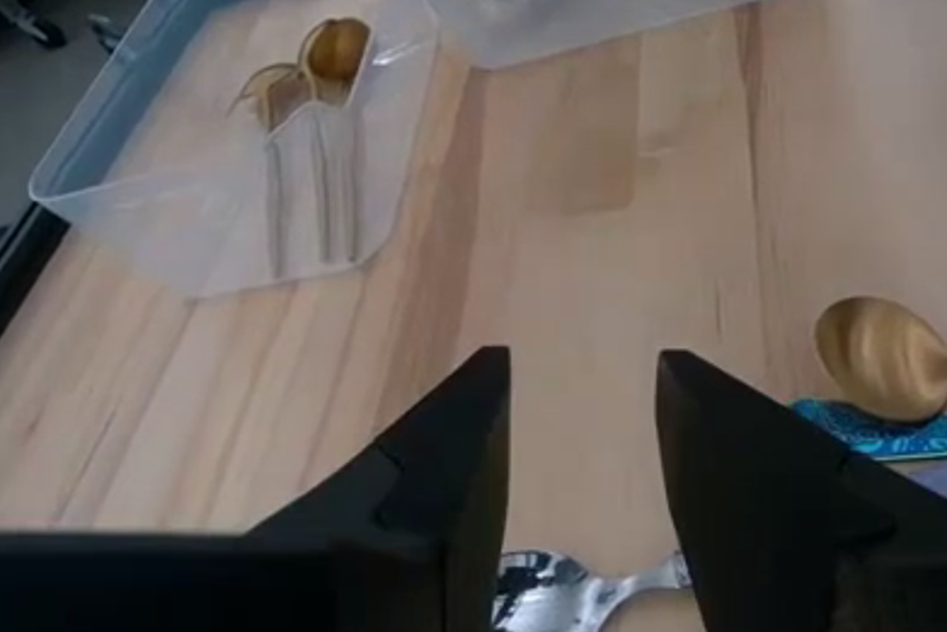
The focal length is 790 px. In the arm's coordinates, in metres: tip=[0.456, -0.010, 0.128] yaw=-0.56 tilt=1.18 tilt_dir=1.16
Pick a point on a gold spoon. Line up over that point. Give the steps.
Gold spoon: pixel (885, 352)
Going straight down, the gripper lands: below the picture
Offset right in the picture ≈ 0.058 m
Offset up in the picture ≈ 0.073 m
Picture right, in the arm's axes = (cos(yaw), sin(yaw)) = (cos(-0.56), sin(-0.56)) = (0.847, -0.531)
Picture up, in the arm's axes = (-sin(yaw), cos(yaw)) = (0.531, 0.847)
Move = offset right × picture right + offset up × picture up = 0.058 × (0.847, -0.531) + 0.073 × (0.531, 0.847) = (0.088, 0.031) m
Goal = tip + move = (0.456, -0.010) + (0.088, 0.031) = (0.544, 0.021) m
Distance to move = √(0.088² + 0.031²) = 0.093 m
Lined up before the move (within 0.02 m)? 0.093 ≥ 0.02, so no
